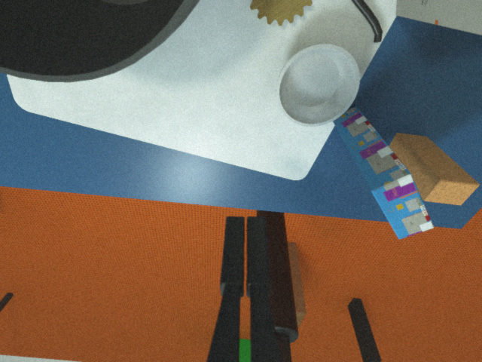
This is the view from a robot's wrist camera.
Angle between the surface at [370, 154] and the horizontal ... 90 deg
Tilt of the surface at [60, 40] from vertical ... 12 deg
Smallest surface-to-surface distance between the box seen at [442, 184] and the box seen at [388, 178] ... 0.4 inches
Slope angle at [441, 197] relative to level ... 0 deg
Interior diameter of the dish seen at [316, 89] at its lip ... 2.4 inches
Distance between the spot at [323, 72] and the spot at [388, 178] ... 4.4 inches
